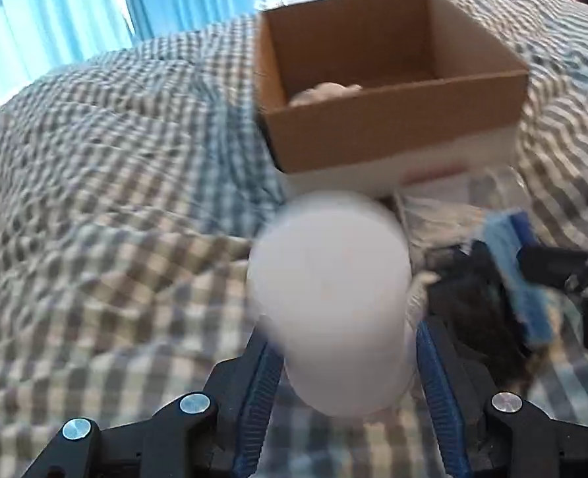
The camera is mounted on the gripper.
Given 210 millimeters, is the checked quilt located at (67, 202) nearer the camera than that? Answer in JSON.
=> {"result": false}
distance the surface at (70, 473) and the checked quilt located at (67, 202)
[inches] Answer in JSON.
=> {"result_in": 10.1}
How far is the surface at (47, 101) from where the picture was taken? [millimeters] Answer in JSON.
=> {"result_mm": 436}
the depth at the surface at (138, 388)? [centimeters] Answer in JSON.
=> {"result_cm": 15.6}
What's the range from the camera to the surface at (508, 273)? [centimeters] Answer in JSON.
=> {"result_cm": 18.4}
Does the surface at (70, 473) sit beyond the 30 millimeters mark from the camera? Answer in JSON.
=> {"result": true}
